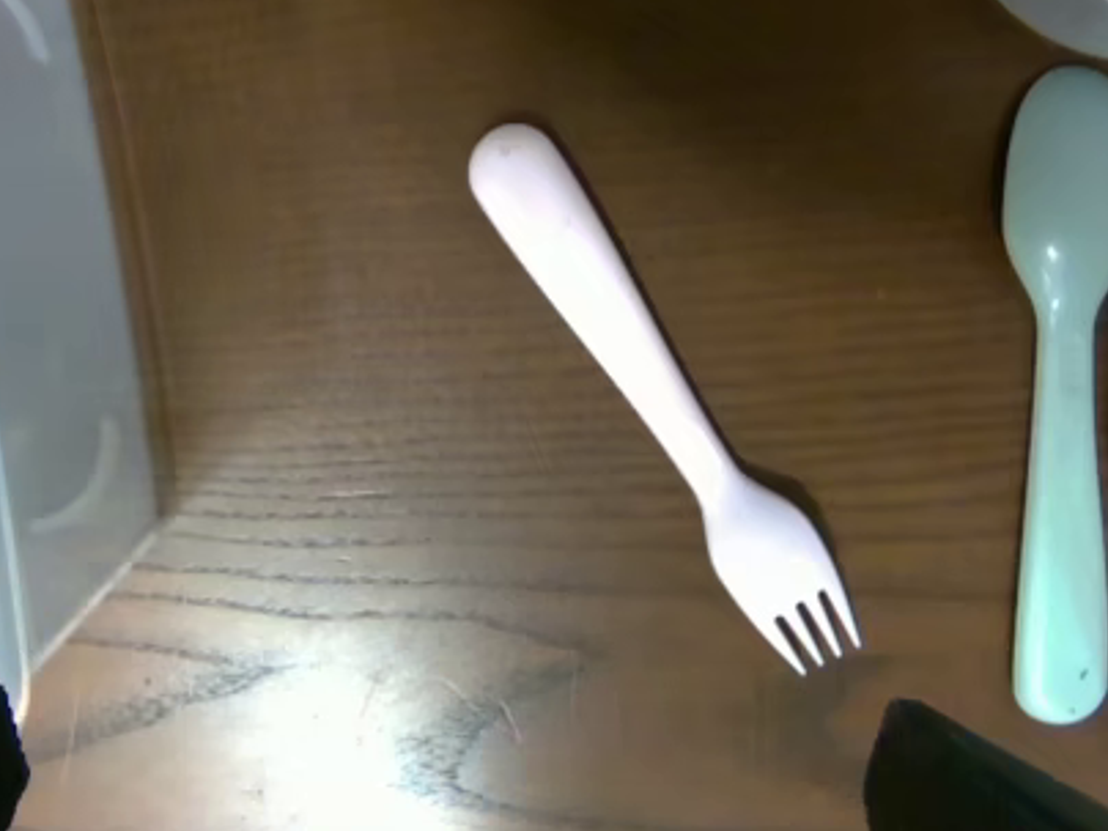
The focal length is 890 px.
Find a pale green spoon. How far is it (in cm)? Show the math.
Position in the image: (1081, 165)
Opposite edges: (1081, 69), (1081, 717)
Span in the image = 717 - 69 = 648 px
True span ≈ 15.8 cm
Distance from the camera = focal length · true span / span in the image = 890 · 15.8 / 648 = 21.7 cm
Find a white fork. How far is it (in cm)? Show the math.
Position in the image: (763, 541)
Opposite edges: (495, 129), (828, 648)
Span in the image = √((828 - 495)² + (648 - 129)²) = 617 px
True span ≈ 15.7 cm
Distance from the camera = focal length · true span / span in the image = 890 · 15.7 / 617 = 22.6 cm
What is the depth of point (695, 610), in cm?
23.3
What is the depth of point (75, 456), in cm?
23.7
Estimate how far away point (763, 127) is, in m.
0.210
